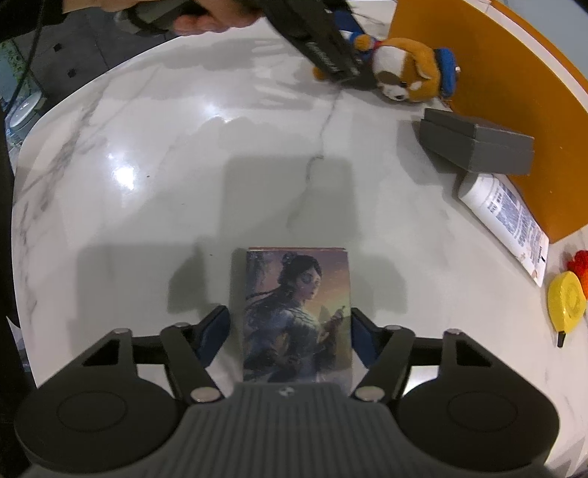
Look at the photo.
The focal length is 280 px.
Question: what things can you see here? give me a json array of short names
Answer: ["box with a picture of a woman", "plush toy", "dark grey box", "white tube with printed label", "yellow round object", "red object", "large orange object", "black gripper", "hand", "marble-look table"]

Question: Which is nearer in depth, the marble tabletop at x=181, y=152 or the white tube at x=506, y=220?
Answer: The white tube.

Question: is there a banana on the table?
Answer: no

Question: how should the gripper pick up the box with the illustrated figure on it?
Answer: gently by its sides, without crushing it

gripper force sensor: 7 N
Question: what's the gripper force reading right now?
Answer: 7 N

